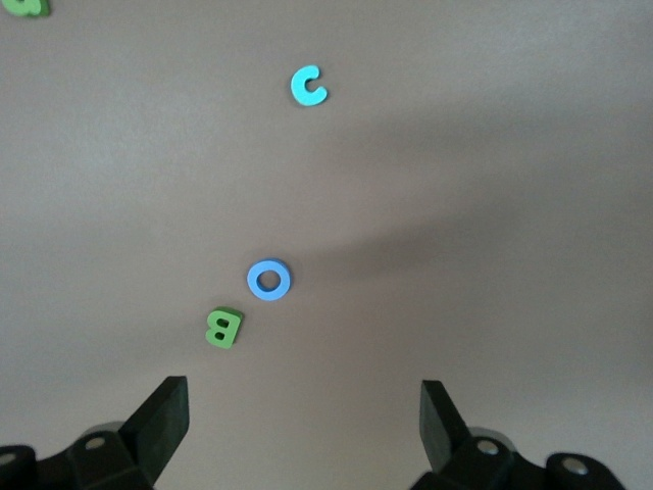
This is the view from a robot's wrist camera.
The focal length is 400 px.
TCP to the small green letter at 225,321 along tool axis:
15.6 centimetres.
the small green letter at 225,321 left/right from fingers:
Left: 7.4 centimetres.
